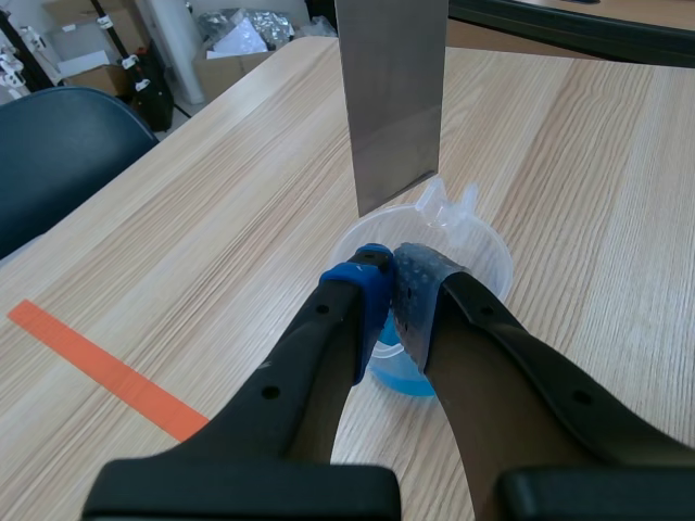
What is the distance between pixel (76, 109) and the plate at (391, 98), measured point to point?
Answer:
Looks like 49.0 centimeters.
How far is the plate at (391, 98) from where the picture was taken?
Answer:
It's roughly 15.3 centimeters from the lens.
Tell me how far into the scene pixel (76, 109) sits, measured from the camera.
Answer:
I'd estimate 49.1 centimeters.
Can you tell if pixel (252, 304) is closer to the camera than pixel (181, 229)? Yes or no?
Answer:
Yes.
Say how much deeper pixel (146, 80) sits than pixel (71, 376).
Answer:
Looks like 155.1 centimeters.
Pixel (102, 52) further away than pixel (305, 211)? Yes or no?
Answer:
Yes.
